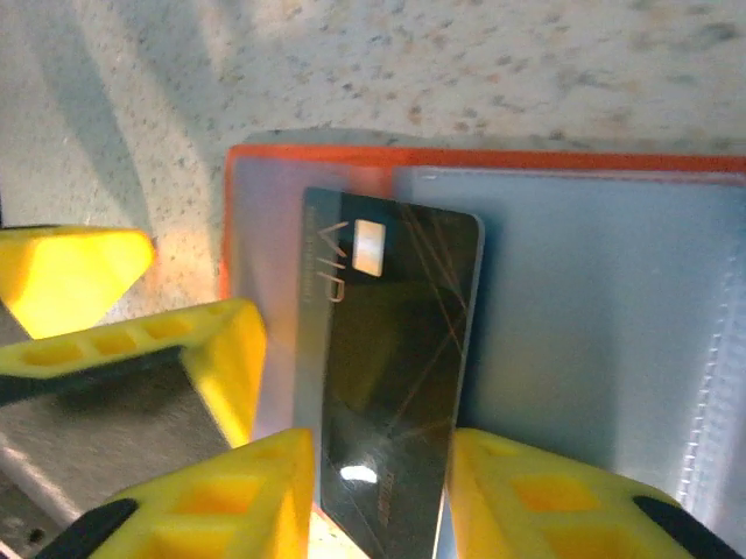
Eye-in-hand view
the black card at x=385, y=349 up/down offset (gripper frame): up by 11 millimeters
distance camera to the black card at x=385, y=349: 106 millimeters
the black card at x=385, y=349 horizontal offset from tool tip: right by 1 millimeter
